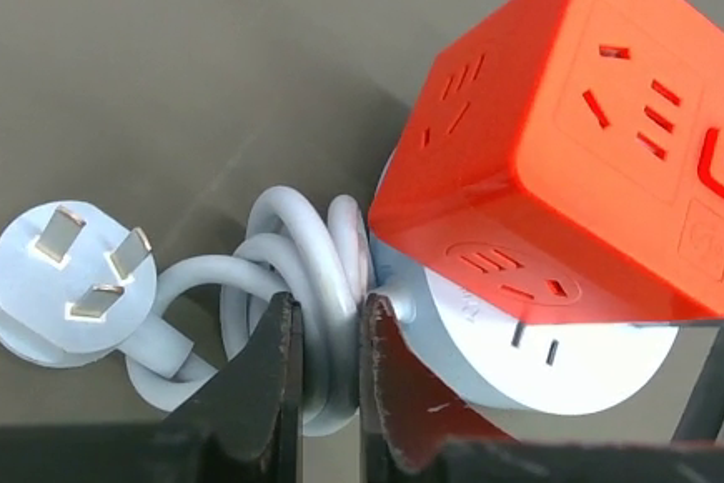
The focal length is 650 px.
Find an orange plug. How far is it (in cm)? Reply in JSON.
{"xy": [578, 175], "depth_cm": 11.4}
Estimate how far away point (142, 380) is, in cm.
16.0
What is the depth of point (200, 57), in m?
0.183
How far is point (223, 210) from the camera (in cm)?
17.9
